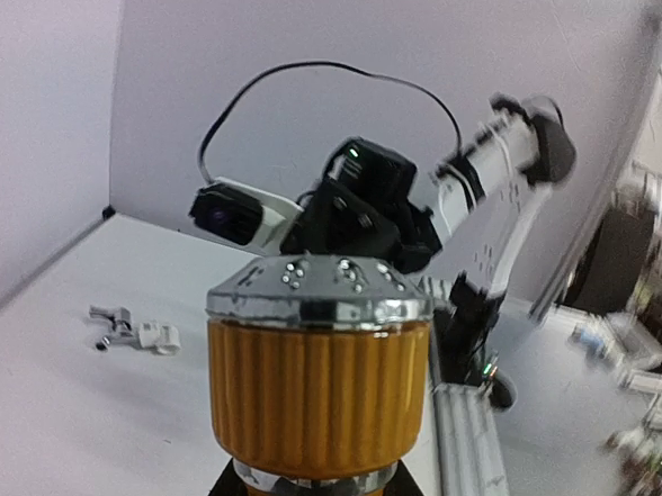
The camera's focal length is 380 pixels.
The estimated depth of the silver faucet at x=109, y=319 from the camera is 50.5cm.
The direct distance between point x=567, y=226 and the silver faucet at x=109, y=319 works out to 88.7cm.
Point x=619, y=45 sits 52.5cm from the camera.
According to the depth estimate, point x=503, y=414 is 54.2cm from the camera.
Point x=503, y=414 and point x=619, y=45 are 71.8cm apart.
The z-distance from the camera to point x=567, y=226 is 72.1cm.
